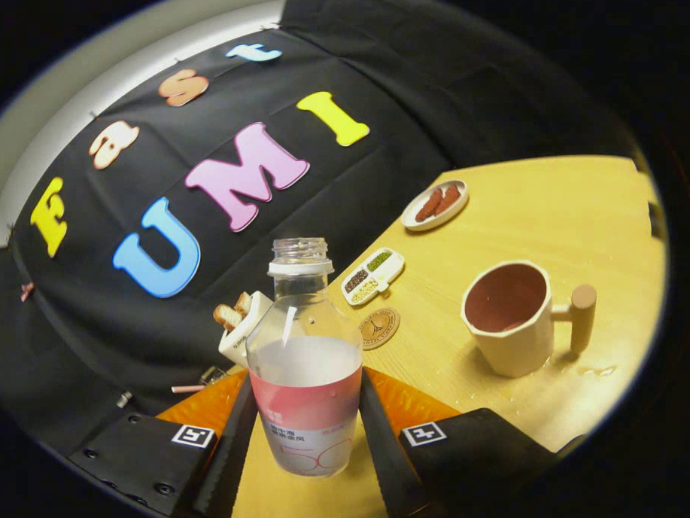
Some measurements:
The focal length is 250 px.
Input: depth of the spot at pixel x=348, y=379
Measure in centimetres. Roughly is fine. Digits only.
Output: 10
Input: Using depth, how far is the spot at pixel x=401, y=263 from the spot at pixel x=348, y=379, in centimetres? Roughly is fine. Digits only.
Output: 49
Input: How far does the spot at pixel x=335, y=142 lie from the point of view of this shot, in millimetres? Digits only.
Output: 822
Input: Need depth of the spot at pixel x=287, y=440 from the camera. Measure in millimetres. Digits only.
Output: 94
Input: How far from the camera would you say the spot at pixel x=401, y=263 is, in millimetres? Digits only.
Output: 571
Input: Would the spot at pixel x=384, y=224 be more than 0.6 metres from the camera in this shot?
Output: yes
